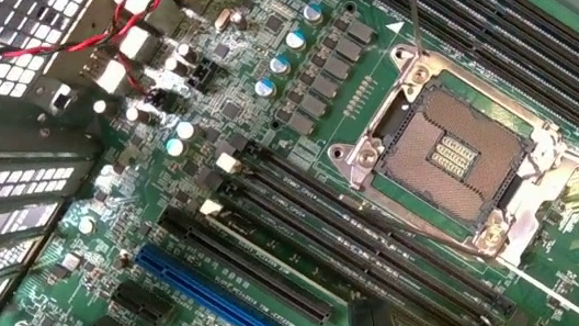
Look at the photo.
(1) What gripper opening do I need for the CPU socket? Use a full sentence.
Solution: The width of the CPU socket is 0.086m.
